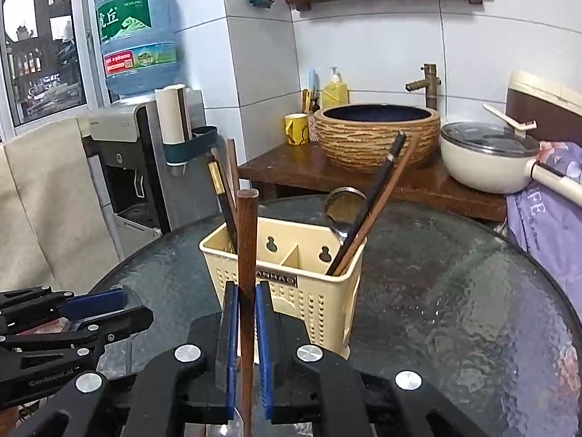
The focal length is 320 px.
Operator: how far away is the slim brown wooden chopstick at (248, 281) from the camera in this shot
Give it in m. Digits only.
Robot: 0.123
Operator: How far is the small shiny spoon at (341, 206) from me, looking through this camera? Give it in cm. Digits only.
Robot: 26.7
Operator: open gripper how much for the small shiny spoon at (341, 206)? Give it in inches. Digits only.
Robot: 1.2
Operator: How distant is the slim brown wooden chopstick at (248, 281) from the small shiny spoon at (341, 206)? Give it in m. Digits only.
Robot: 0.168
